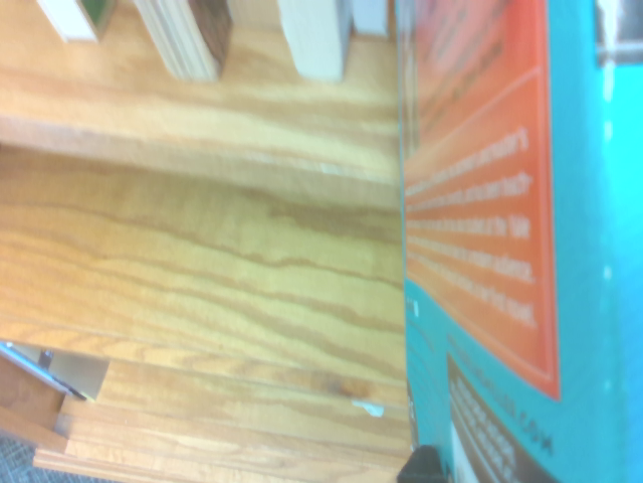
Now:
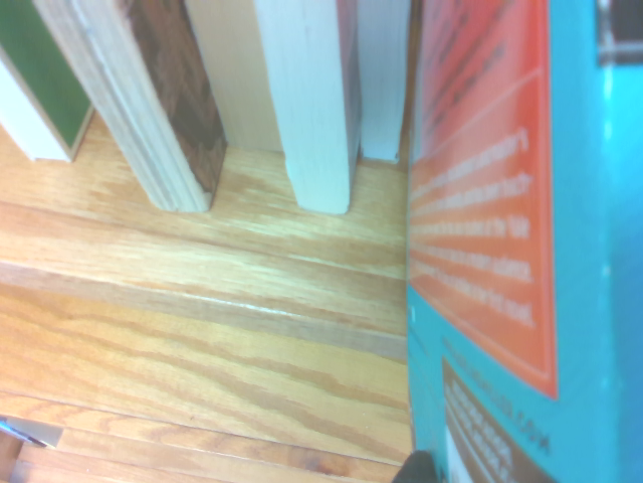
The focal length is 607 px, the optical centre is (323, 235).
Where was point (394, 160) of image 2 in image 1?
[384, 34]
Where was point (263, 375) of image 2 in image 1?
[286, 308]
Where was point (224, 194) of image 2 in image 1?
[231, 65]
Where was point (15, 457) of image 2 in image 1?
[57, 410]
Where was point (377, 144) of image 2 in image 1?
[367, 18]
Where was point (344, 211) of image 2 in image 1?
[339, 77]
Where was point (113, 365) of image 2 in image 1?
[145, 300]
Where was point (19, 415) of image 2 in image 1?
[60, 346]
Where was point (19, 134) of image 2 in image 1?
[53, 14]
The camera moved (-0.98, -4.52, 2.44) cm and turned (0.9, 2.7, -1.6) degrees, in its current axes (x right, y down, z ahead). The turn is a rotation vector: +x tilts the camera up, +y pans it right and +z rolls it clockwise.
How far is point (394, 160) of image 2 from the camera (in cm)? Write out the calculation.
Same point in image 1: (384, 34)
Lens distortion: small
With the camera's turn undone = (384, 34) rotated by (-0.9, -2.7, 1.6) degrees = (360, 47)
Disparity in y = 47 - 160 = -113 px
Pixels from centre = 47 - 235 = -188 px
Depth = (focal length * move down - pixels from centre * move ahead) / disparity = (607 * (-4.52) - (-188) * 2.44) / (-113) = (-2743.64 - (-458.72)) / (-113) = -2284.92 / (-113) = 20.2 cm
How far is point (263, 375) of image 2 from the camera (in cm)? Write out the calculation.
Same point in image 1: (286, 308)
Lens distortion: small
With the camera's turn undone = (286, 308) rotated by (-0.9, -2.7, 1.6) degrees = (255, 317)
Disparity in y = 317 - 375 = -58 px
Pixels from centre = 317 - 235 = 82 px
Depth = (focal length * move down - pixels from centre * move ahead) / disparity = (607 * (-4.52) - 82 * 2.44) / (-58) = (-2743.64 - 200.08) / (-58) = -2943.72 / (-58) = 50.8 cm
